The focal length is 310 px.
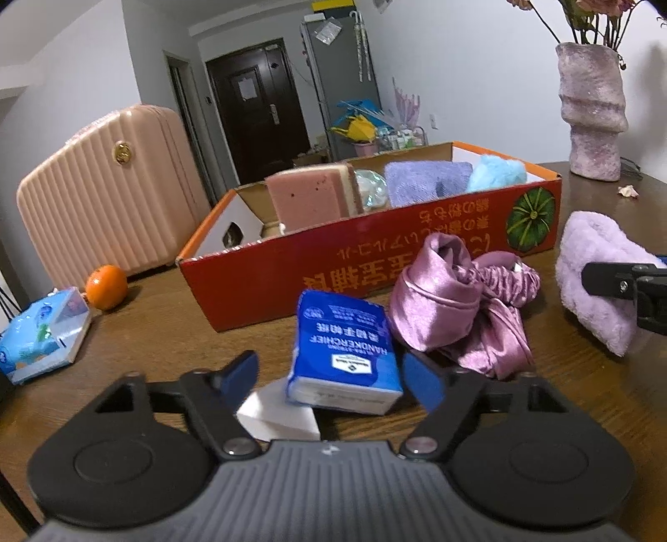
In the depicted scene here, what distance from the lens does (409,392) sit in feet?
0.527

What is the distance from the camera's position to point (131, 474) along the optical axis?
0.138 feet

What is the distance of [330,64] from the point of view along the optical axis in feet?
7.634

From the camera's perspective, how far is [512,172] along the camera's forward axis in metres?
0.219

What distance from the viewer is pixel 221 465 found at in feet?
0.179

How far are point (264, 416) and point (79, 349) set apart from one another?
0.300 m

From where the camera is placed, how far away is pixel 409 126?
6.420ft

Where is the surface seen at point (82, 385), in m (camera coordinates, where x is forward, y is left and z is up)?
(0.218, 0.244, -0.104)

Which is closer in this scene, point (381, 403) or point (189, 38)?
point (381, 403)

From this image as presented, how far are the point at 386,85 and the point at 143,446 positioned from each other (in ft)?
9.010

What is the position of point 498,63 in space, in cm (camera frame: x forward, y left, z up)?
(78.3, -58.6, 75.9)

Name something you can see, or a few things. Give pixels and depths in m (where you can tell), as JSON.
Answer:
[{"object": "blue handkerchief tissue pack", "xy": [343, 346], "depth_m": 0.155}, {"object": "pink sponge", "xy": [310, 200], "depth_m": 0.233}, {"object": "white wedge sponge", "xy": [274, 417], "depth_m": 0.139}, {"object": "pink suitcase", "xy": [104, 187], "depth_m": 0.322}, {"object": "purple towel", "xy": [421, 179], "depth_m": 0.265}, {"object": "blue wipes packet", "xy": [42, 333]}]

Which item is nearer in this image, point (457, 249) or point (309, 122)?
point (457, 249)

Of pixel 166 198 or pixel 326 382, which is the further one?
pixel 166 198

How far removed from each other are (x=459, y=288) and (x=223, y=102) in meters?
4.754

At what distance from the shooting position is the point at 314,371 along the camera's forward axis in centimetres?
13.8

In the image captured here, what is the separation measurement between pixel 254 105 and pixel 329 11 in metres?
2.111

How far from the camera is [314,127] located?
4.164 metres
